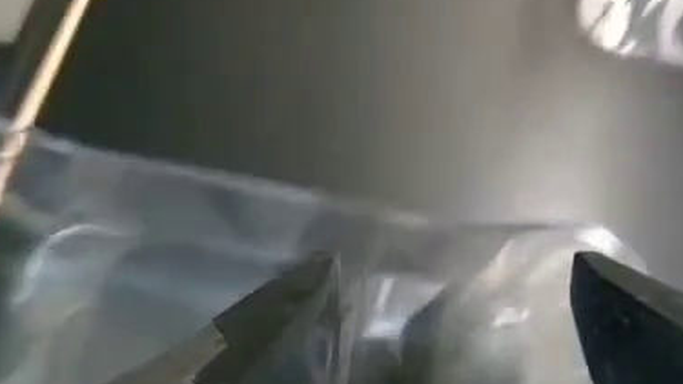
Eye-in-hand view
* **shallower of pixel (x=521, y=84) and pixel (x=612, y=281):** Pixel (x=612, y=281).
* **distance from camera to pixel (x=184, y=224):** 29.3 centimeters.
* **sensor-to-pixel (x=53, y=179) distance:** 30.2 centimeters.
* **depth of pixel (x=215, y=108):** 31.1 centimeters.
